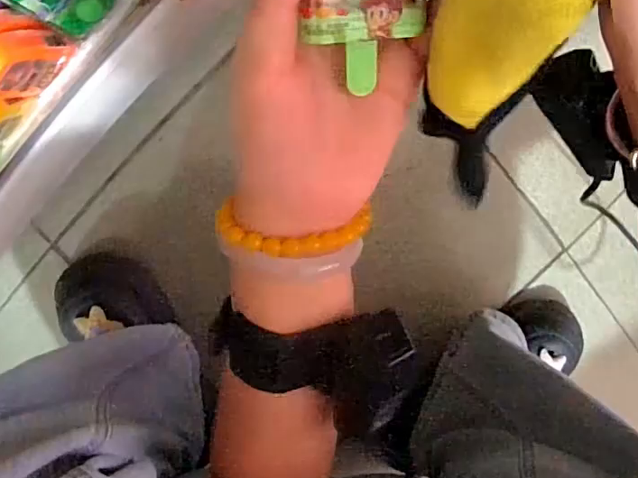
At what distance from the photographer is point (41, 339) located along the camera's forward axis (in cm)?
57.7

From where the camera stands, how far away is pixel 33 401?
302 millimetres

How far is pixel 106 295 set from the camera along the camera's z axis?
1.721ft

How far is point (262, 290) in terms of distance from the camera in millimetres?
251

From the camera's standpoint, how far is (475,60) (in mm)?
186

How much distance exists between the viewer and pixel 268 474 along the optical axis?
0.964 ft

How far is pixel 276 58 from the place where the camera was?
7.04 inches

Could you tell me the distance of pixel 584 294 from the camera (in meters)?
0.604

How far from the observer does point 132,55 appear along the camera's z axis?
359mm
